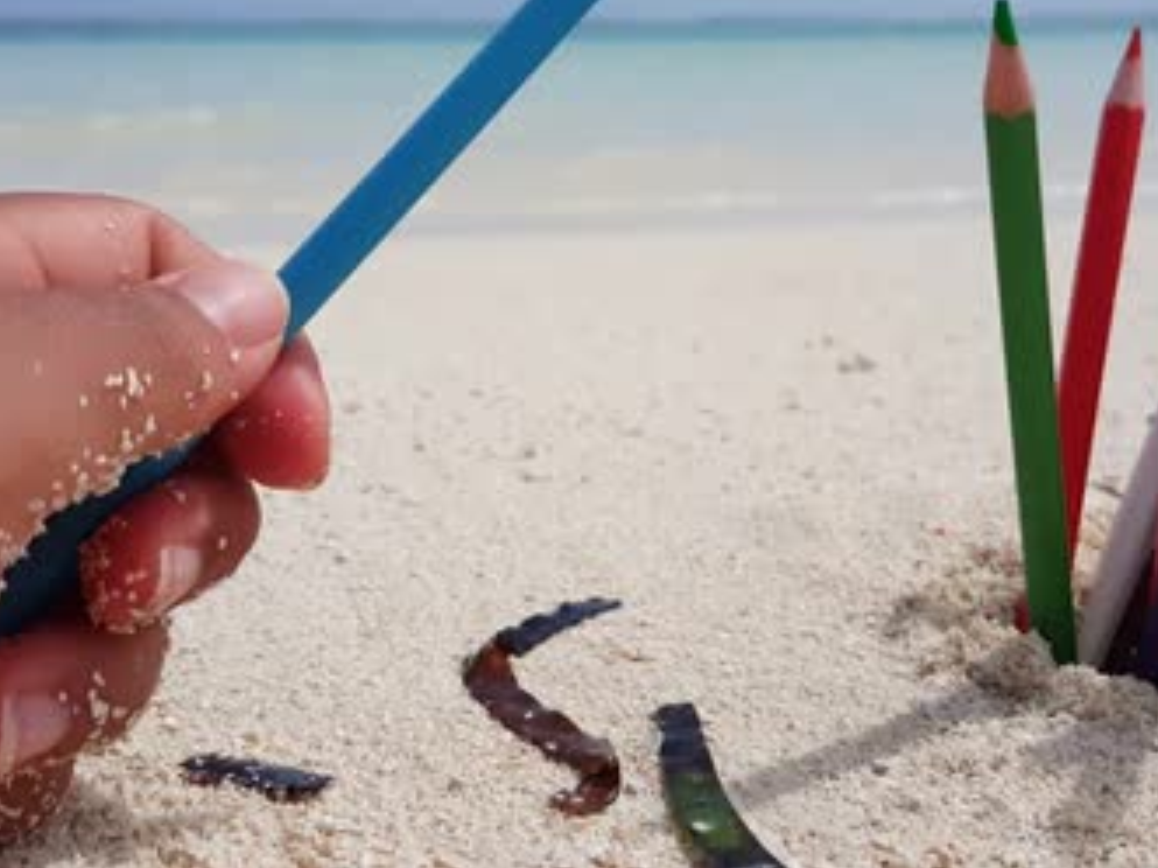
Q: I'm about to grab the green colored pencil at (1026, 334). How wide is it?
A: I'd say 7 mm.
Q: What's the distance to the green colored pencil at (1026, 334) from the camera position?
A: Roughly 417 mm from the viewpoint.
